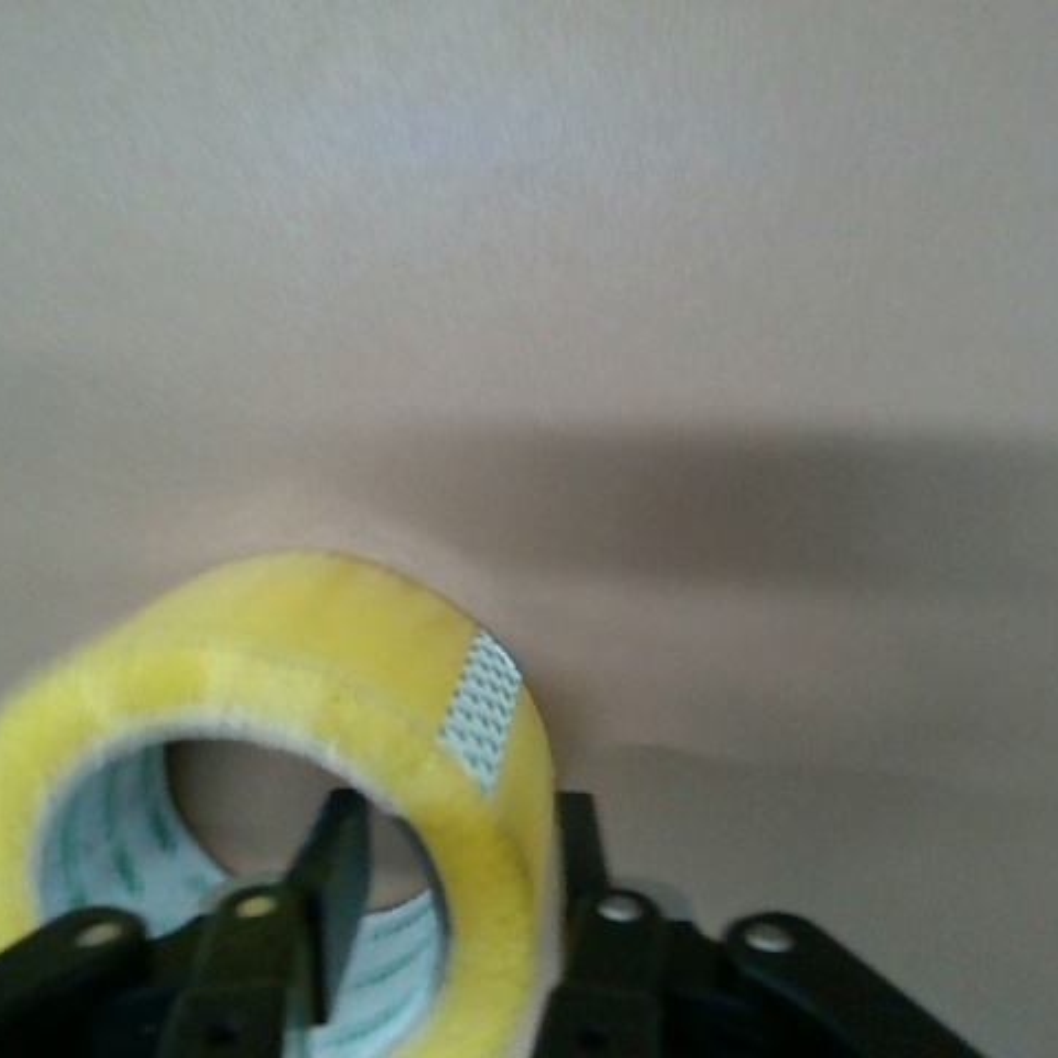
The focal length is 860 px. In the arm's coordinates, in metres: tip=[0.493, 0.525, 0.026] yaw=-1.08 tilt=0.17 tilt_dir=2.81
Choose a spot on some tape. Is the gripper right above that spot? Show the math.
Tape: at (318, 655)
Spot straight below the gripper: (465, 842)
Error right in the image: about -0.020 m
Error up in the image: about 0.043 m
Image right, in the arm's axes = (cos(yaw), sin(yaw)) = (cos(-1.08), sin(-1.08)) = (0.471, -0.882)
Image up, in the arm's axes = (-sin(yaw), cos(yaw)) = (0.882, 0.471)
Move = error right * image right + error up * image up = -0.020 * (0.471, -0.882) + 0.043 * (0.882, 0.471) = (0.029, 0.038) m
Target = tip + move = (0.493, 0.525) + (0.029, 0.038) = (0.522, 0.563) m
Distance to move = sqrt(0.029^2 + 0.038^2) = 0.048 m
Lined up (within 0.02 m)? 0.048 >= 0.02, so no
